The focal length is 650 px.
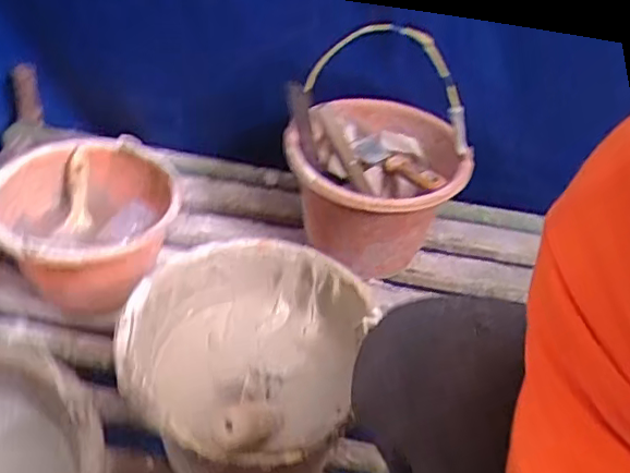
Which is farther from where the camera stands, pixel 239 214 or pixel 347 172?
pixel 239 214

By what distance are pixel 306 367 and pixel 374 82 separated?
1.645 ft

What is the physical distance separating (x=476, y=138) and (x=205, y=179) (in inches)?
18.98

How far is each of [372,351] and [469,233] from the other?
75.3 cm

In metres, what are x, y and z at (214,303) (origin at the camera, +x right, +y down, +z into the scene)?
(-0.118, 0.078, 0.755)

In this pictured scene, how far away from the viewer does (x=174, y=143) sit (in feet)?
4.03

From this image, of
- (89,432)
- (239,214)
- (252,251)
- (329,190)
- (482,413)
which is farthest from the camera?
(239,214)

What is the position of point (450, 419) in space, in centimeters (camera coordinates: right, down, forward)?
(7.8, 10.5, 37.2)

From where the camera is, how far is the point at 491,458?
37.6 cm

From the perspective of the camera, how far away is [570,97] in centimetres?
108.6

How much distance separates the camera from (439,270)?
1.04m

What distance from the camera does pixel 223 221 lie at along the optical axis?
109.1cm

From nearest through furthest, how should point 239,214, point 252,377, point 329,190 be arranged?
point 252,377 → point 329,190 → point 239,214

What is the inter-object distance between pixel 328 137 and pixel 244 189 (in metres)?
0.21

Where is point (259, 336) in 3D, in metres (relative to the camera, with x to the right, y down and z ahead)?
(-0.063, 0.115, 0.746)

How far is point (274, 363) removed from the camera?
0.72 m

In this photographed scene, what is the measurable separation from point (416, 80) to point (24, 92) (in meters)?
0.75

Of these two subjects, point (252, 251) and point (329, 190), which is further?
point (329, 190)

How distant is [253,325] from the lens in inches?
29.74

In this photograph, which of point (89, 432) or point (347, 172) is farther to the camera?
point (347, 172)

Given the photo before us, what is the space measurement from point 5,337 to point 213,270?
331mm

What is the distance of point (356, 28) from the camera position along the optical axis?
0.89 meters

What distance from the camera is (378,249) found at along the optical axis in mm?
936
